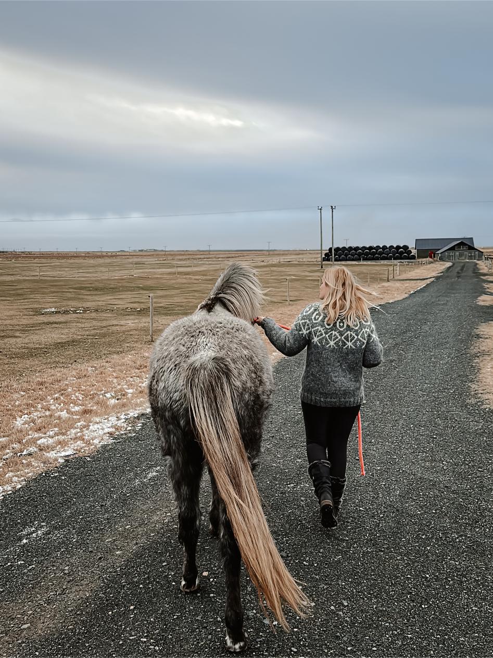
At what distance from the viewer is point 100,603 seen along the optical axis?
303cm

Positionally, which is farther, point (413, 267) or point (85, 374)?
point (413, 267)

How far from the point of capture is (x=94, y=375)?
30.6 feet

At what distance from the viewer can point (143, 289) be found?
34.3 metres

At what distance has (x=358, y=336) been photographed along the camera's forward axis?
12.2 ft

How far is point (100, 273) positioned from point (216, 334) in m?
54.3

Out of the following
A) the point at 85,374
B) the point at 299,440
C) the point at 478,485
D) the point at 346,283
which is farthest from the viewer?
the point at 85,374

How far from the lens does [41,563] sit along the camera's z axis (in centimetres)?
347

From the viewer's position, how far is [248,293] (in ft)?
13.8

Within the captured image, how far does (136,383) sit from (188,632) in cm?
623

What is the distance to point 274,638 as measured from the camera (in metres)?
2.79

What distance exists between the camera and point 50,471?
506 cm

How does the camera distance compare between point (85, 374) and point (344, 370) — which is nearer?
point (344, 370)

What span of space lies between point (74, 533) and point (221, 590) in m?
1.47

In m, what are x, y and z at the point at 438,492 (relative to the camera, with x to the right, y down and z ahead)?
(1.92, 1.63, 4.48)

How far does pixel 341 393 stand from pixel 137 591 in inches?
84.6

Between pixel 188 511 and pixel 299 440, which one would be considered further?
pixel 299 440

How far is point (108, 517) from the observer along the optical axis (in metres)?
4.11

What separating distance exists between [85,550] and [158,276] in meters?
45.3

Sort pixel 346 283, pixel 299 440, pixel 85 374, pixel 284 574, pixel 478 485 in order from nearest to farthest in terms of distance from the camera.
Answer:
pixel 284 574 < pixel 346 283 < pixel 478 485 < pixel 299 440 < pixel 85 374

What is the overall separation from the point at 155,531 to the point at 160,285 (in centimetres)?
3458

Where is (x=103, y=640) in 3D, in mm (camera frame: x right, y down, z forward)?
(-872, 1893, 2729)

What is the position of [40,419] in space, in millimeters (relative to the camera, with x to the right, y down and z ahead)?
(-3090, 1361, 6730)
